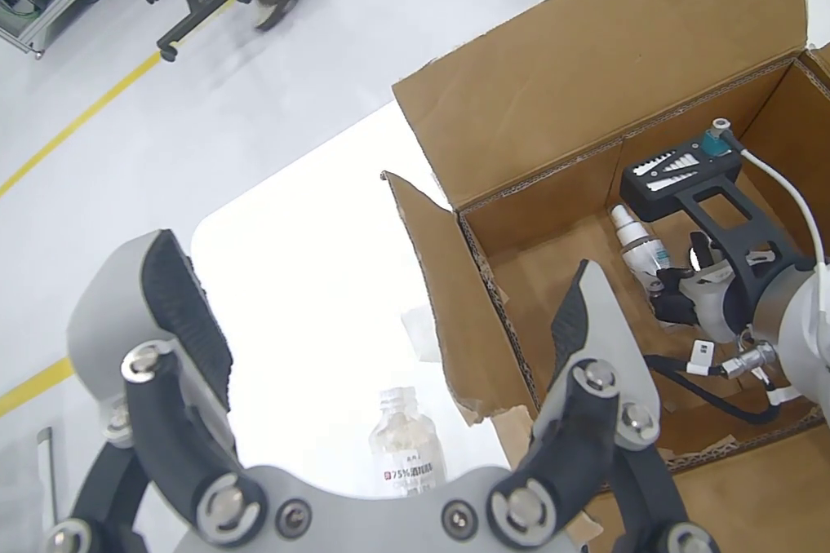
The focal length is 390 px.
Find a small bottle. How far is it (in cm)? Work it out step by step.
Pixel: (403, 442)
Edge pixels: (371, 447), (437, 435)
Apparent span = sqrt((437 - 371)**2 + (447 - 435)**2) = 67 px
Real span ~ 8.1 cm
Distance = focal length * real span / apparent span = 390 * 8.1 / 67 = 47.1 cm
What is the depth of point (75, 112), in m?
2.277
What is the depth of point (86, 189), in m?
1.981
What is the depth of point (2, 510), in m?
1.522
